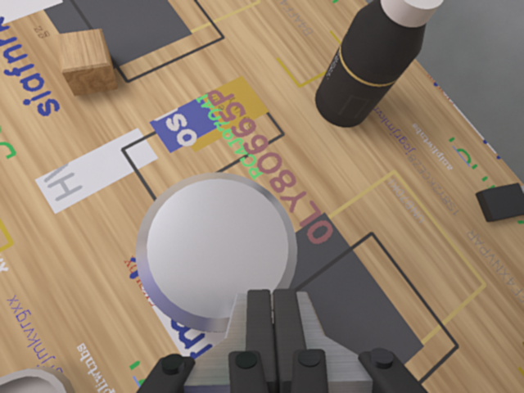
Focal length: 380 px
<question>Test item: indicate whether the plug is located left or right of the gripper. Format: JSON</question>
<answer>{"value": "right"}</answer>
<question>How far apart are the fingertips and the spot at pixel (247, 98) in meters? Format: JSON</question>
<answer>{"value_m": 0.217}</answer>
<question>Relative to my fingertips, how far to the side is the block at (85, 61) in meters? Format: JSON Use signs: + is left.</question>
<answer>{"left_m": 0.115}</answer>
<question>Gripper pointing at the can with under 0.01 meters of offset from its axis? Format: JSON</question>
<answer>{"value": false}</answer>
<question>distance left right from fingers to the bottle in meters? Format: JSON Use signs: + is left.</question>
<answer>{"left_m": -0.065}</answer>
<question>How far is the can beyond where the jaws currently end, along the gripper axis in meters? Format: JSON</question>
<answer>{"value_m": 0.018}</answer>
